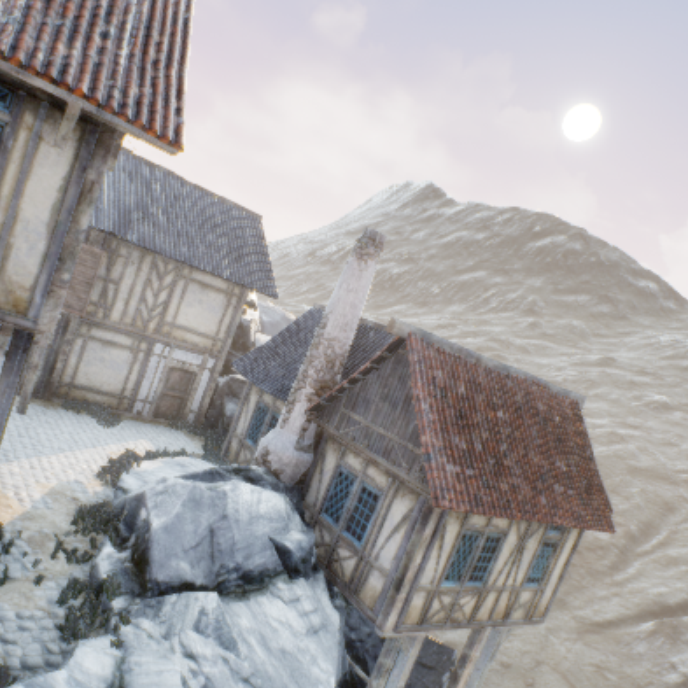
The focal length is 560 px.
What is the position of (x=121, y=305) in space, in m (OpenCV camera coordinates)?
(-7.55, -1.26, 18.30)

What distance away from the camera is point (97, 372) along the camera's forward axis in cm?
1827

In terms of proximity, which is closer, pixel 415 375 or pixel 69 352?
pixel 415 375

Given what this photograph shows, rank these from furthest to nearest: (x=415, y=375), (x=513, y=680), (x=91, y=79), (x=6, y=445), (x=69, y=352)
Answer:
(x=513, y=680) → (x=69, y=352) → (x=6, y=445) → (x=415, y=375) → (x=91, y=79)

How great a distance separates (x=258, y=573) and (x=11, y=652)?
485cm

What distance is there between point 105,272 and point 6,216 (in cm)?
1135

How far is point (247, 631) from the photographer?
29.0 feet

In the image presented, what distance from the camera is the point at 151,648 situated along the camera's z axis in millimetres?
7595

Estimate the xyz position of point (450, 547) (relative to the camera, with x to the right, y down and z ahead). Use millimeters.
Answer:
(2196, 4318, 11894)

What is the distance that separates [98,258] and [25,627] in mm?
12356

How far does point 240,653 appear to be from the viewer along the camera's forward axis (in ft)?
26.7

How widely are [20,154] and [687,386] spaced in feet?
259

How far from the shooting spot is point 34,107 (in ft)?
22.6

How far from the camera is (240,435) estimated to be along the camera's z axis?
18.1 m

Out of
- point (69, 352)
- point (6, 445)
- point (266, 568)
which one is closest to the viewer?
point (266, 568)

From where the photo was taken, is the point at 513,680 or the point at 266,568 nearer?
the point at 266,568

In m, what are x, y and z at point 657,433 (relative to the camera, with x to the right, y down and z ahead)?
(29.76, 8.84, 57.10)

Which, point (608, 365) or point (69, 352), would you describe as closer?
point (69, 352)

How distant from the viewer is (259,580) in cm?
1078

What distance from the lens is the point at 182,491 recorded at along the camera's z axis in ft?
35.2

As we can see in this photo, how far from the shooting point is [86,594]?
8317 mm

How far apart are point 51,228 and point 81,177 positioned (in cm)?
79

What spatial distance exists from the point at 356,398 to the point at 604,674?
82.5ft
